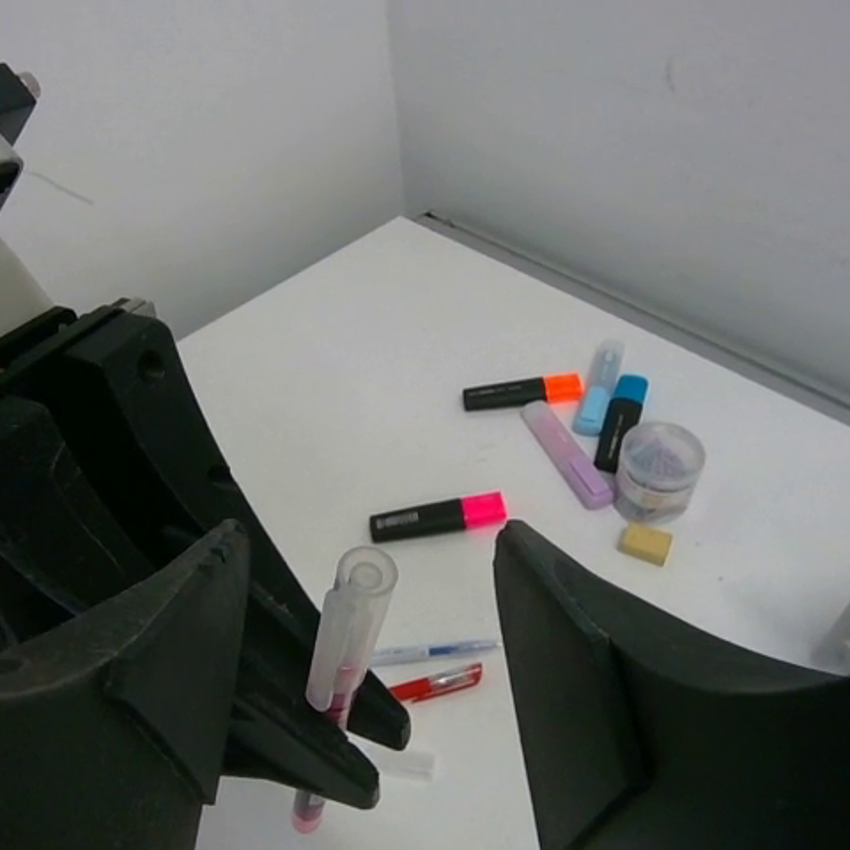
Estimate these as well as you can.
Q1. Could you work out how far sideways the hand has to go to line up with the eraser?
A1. Right: 194 millimetres

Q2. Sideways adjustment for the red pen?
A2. Right: 33 millimetres

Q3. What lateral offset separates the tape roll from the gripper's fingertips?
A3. Right: 206 millimetres

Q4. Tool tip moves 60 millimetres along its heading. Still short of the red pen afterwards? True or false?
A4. True

